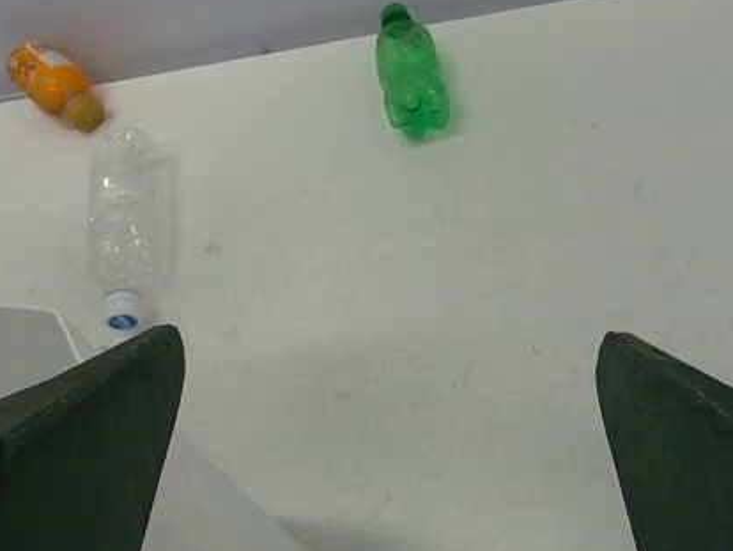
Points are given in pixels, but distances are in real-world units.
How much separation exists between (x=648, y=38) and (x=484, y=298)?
12.15 inches

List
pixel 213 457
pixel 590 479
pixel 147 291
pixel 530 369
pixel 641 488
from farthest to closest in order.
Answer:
pixel 147 291, pixel 213 457, pixel 530 369, pixel 590 479, pixel 641 488

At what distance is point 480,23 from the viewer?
27.80 inches

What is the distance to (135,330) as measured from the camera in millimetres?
634

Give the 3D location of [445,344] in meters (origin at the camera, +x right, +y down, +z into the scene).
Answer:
(0.061, 0.053, 0.539)

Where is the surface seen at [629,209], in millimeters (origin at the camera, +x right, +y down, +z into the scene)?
(212, -53, 550)

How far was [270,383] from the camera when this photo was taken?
0.567m

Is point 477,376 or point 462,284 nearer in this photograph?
point 477,376

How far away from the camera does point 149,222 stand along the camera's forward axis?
0.691m

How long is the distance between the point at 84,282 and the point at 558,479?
0.473 m

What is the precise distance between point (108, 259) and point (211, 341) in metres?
0.147

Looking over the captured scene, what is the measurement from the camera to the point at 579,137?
0.600 meters

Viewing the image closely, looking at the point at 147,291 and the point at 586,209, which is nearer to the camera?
the point at 586,209

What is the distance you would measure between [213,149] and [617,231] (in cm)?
41.1

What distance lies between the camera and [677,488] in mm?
105

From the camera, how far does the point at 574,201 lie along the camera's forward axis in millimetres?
569

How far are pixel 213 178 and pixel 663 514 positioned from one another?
0.640 metres

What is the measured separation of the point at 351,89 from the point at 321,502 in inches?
16.10

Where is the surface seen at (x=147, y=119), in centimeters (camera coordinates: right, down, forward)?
(-24.2, -17.3, 78.0)

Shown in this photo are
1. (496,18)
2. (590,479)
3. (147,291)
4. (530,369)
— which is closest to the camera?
(590,479)

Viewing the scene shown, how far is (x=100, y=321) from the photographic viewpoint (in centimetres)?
65.2

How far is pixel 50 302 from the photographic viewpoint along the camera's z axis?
0.682m

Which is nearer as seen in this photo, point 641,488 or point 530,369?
point 641,488
